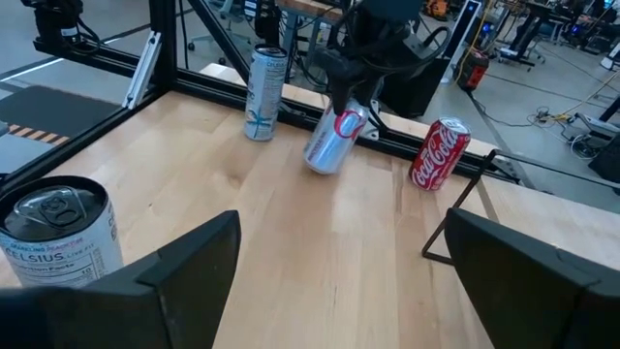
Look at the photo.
Would you say the silver Diet Coke can @ (339, 127) is less than 90 centimetres from the gripper's fingertips? (Y/N) Y
am i left of the black lid @ (50, 208)
(Y/N) N
